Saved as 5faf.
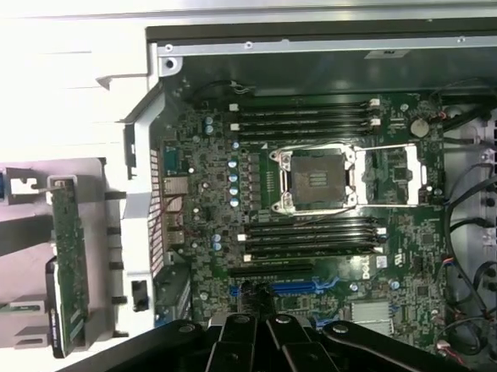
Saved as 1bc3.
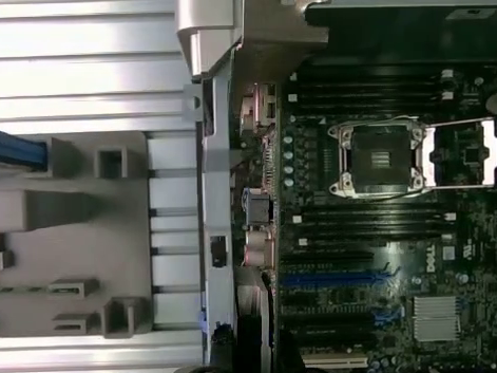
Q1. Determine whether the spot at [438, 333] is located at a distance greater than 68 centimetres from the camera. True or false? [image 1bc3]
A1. False

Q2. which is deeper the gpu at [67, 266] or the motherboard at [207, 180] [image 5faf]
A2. The motherboard

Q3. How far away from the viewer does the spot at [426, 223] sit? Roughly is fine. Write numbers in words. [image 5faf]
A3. Thirty-seven centimetres

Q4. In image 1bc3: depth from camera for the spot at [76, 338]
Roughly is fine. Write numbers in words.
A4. Forty-two centimetres

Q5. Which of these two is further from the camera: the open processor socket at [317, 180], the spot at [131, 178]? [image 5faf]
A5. The open processor socket at [317, 180]

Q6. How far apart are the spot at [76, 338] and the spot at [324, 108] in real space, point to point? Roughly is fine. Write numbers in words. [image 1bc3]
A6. Thirty-five centimetres

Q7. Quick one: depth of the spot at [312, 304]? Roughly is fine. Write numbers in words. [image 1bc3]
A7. Forty-one centimetres

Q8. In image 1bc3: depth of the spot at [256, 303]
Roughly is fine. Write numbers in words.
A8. Fourteen centimetres

